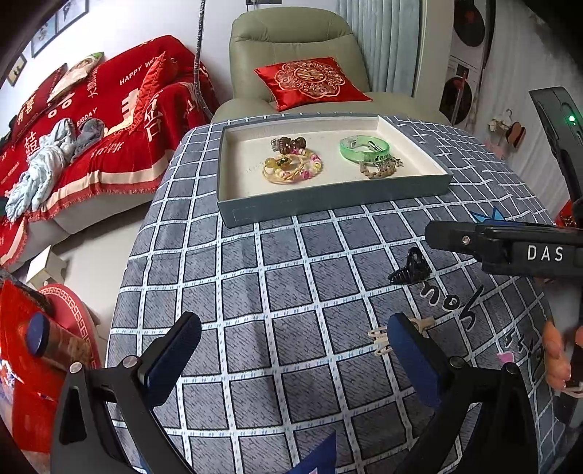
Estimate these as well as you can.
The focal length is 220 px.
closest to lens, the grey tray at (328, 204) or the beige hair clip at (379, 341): the beige hair clip
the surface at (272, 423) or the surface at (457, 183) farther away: the surface at (457, 183)
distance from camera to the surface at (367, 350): 146 millimeters
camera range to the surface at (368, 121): 361 millimeters
